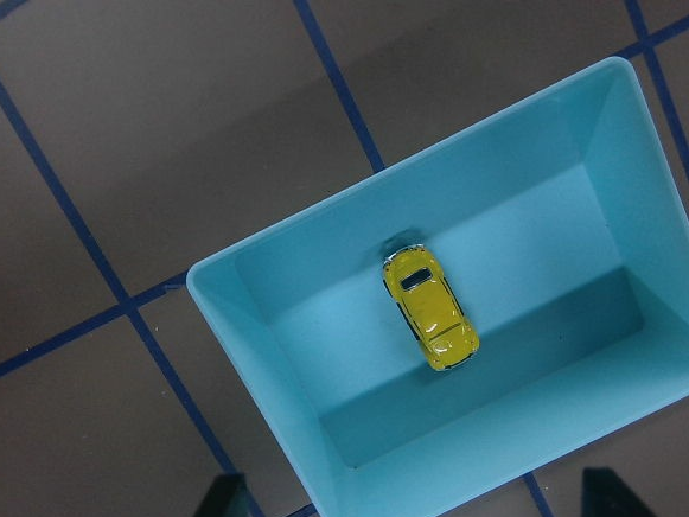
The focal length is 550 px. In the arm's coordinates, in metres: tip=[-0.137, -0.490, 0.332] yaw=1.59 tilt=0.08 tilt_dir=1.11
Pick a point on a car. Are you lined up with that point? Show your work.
Car: at (416, 283)
Spot straight below the gripper: (360, 303)
Offset right in the image ~ 0.044 m
Offset up in the image ~ 0.022 m
Image right, in the arm's axes = (cos(yaw), sin(yaw)) = (cos(1.59), sin(1.59)) = (-0.019, 1.000)
Image up, in the arm's axes = (-sin(yaw), cos(yaw)) = (-1.000, -0.019)
Move = offset right * image right + offset up * image up = 0.044 * (-0.019, 1.000) + 0.022 * (-1.000, -0.019) = (-0.023, 0.044) m
Goal = tip + move = (-0.137, -0.490) + (-0.023, 0.044) = (-0.160, -0.446) m
Distance to move = sqrt((-0.023)**2 + 0.044**2) = 0.050 m
Lined up (within 0.02 m)? 0.050 >= 0.02, so no
